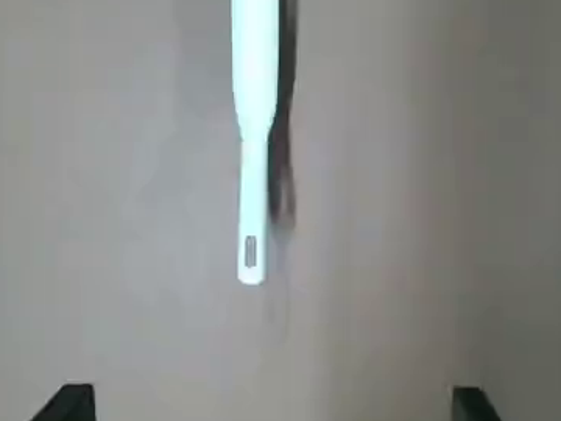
Are the camera and the brush at (254, 114) separated by more than 900 millimetres? Answer yes or no.

no

What's the depth of point (399, 58) in this frame, in millimetres? Roughly is fine. Just the number.

538

Order point (264, 66) and point (41, 117) by distance to the camera: which is closest?

point (264, 66)

Please determine how far apart the brush at (254, 114) and point (271, 100) are. [millimetres] Roughly is fine. Just the number.

19

Depth to point (340, 340), please. [millimetres] Roughly is fine. Just the number.

612

Which is nearer to us in this shot, point (271, 100) or point (77, 195)?

point (271, 100)

Point (142, 130) closer than 200 millimetres to the lens? Answer yes or no.

no

How far is point (399, 58) away from point (77, 195), in millimetres? Roughly is fine. Just the number.

335

